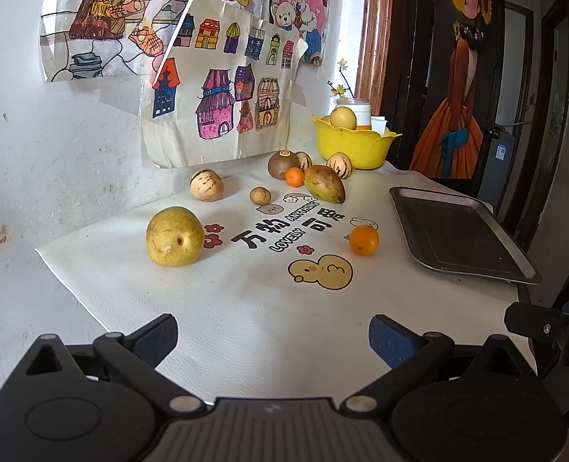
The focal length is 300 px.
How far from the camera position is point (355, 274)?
294 millimetres

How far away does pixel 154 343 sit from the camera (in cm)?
10.2

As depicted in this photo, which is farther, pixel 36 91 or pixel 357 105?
pixel 357 105

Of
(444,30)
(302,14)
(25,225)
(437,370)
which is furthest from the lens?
(444,30)

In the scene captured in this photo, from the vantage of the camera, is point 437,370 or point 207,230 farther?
point 207,230

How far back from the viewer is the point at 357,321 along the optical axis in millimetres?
233

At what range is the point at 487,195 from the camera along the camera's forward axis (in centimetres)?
172.5

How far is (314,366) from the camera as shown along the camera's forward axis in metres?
0.187

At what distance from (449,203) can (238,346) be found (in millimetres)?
513

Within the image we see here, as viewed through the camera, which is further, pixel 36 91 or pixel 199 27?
pixel 199 27

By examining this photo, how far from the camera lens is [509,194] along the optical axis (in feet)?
6.595

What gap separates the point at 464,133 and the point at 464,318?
47.93 inches

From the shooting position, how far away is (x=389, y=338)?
112mm

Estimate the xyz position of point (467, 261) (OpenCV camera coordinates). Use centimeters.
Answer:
(24.1, 3.7, 34.1)

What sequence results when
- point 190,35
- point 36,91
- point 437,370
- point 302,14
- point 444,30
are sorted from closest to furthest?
point 437,370 → point 36,91 → point 190,35 → point 302,14 → point 444,30

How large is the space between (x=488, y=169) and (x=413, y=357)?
2.123 metres

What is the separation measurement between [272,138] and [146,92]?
1.021ft

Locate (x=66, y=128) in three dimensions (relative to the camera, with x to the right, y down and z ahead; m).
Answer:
(-0.234, -0.114, 0.248)

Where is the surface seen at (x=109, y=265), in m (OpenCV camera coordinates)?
(-0.167, 0.031, 0.250)

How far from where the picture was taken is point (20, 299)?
7.93 inches

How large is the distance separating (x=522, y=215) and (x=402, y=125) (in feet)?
6.220

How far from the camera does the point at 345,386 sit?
17.4cm

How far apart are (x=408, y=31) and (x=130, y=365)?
108.1 cm
